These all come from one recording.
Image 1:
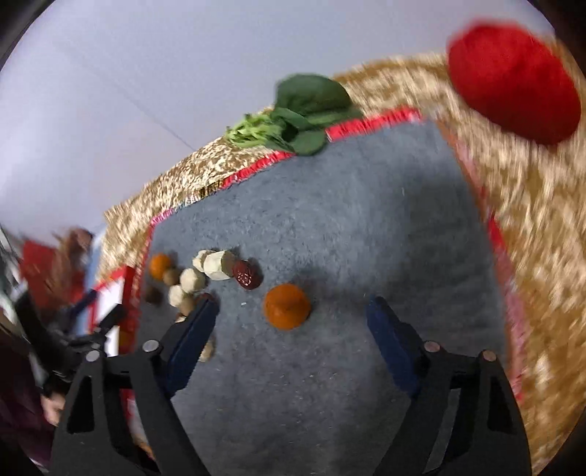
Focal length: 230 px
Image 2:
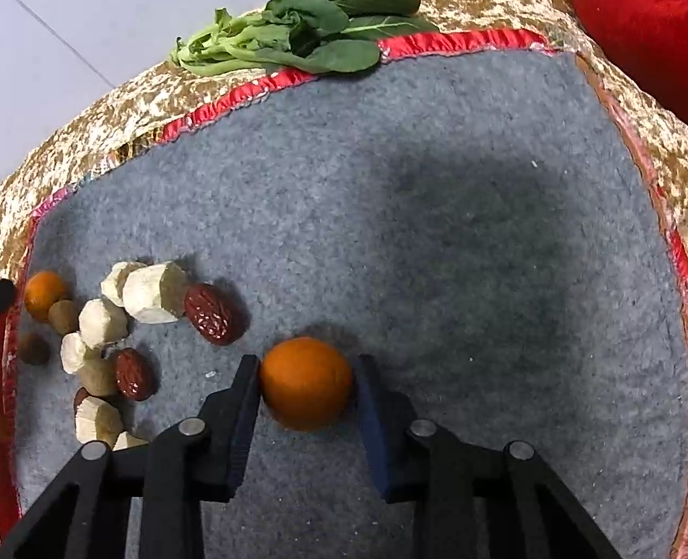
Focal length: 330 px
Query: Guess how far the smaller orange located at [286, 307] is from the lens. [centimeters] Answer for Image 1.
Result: 14.8 cm
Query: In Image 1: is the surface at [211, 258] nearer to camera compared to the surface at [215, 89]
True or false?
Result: true
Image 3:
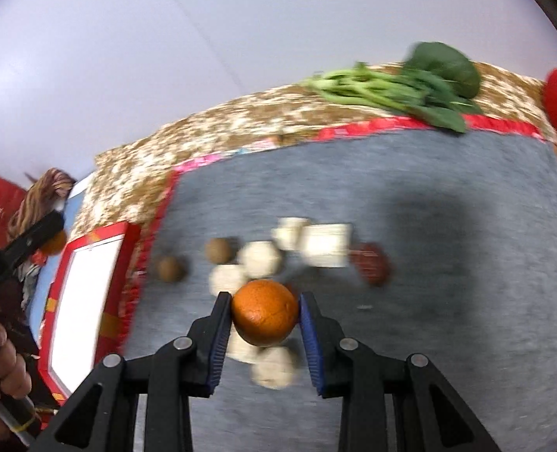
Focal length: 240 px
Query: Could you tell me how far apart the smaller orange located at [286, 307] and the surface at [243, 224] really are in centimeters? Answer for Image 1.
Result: 10.4 cm
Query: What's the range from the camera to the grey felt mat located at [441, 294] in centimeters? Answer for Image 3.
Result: 11.6 cm
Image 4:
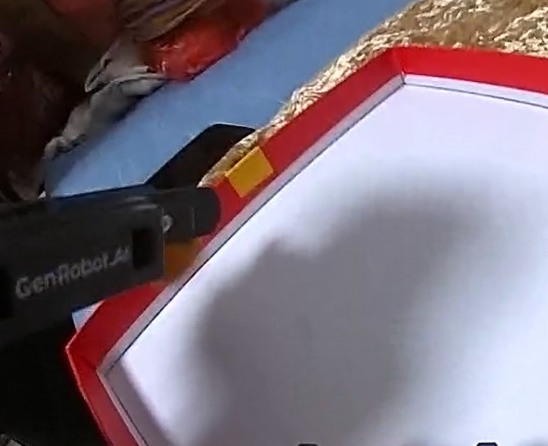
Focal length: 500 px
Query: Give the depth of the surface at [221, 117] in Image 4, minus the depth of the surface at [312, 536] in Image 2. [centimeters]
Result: 34.0 cm
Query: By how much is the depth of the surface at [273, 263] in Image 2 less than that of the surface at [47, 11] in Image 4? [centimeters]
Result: 50.4 cm
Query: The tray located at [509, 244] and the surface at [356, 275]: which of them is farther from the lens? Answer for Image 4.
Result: the surface at [356, 275]
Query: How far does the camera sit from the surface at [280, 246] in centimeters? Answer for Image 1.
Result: 19.1 cm
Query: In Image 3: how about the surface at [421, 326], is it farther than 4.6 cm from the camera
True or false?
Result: true
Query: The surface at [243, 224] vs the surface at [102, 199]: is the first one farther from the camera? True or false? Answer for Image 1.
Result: false
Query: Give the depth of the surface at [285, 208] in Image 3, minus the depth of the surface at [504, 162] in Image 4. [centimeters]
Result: -3.0 cm
